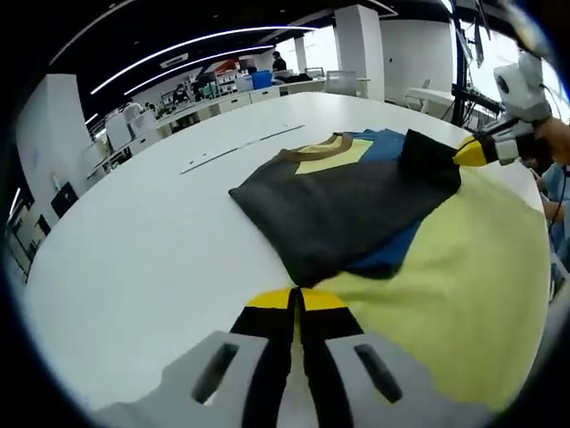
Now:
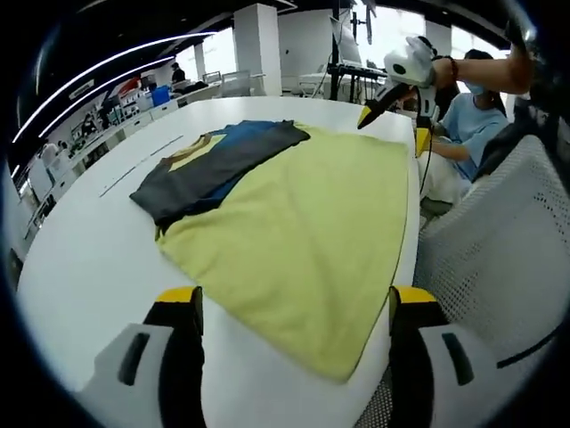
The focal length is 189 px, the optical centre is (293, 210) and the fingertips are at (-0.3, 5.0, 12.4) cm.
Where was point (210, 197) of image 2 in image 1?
[385, 251]
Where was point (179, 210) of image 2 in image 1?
[339, 261]
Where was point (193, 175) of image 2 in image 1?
[347, 196]
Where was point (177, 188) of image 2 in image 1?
[323, 212]
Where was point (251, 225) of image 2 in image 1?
[454, 318]
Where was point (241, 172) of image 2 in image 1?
[419, 218]
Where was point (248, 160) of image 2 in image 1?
[422, 196]
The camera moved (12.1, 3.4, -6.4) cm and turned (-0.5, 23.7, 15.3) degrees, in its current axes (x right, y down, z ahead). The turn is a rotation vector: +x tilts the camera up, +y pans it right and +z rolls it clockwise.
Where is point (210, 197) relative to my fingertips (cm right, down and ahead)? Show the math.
In image 1: (385, 251)
Lens distortion: too large to triangulate
Depth ≈ 21.6 cm
Right of the camera ≈ -10.2 cm
Down from the camera ≈ -1.6 cm
From the fingertips = (right, down, depth) - fingertips = (-10.2, -1.6, 21.6) - (-0.3, 5.0, 12.4) = (-9.9, -6.6, 9.2) cm
Between the fingers? no
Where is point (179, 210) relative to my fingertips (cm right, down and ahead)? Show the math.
In image 1: (339, 261)
Lens distortion: too large to triangulate
Depth ≈ 19.4 cm
Right of the camera ≈ -13.5 cm
Down from the camera ≈ 0.0 cm
From the fingertips = (right, down, depth) - fingertips = (-13.5, 0.0, 19.4) - (-0.3, 5.0, 12.4) = (-13.2, -5.0, 7.0) cm
Between the fingers? no
